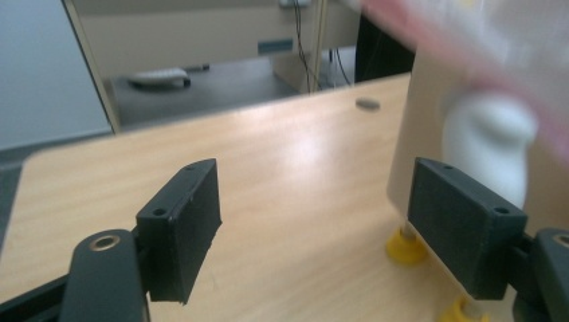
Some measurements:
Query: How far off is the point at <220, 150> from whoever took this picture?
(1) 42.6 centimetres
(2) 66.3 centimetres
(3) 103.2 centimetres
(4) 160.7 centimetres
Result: (1) 42.6 centimetres
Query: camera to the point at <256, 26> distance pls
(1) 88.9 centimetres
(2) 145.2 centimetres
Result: (2) 145.2 centimetres
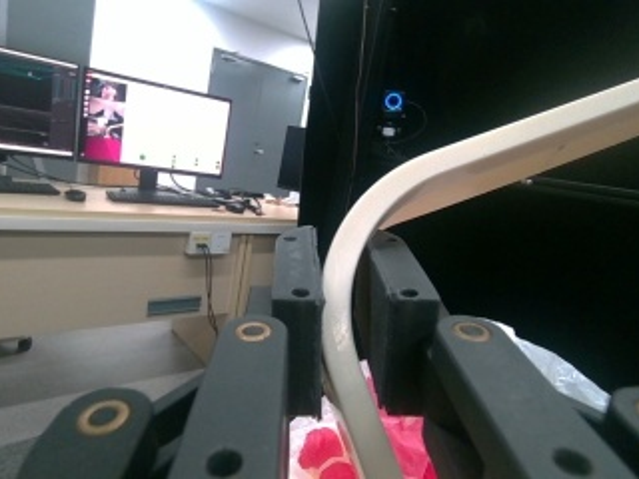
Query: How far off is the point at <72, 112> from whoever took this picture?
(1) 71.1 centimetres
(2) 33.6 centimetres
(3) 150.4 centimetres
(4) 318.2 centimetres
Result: (3) 150.4 centimetres
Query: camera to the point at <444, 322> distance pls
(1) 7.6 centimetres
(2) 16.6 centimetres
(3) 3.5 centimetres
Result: (1) 7.6 centimetres
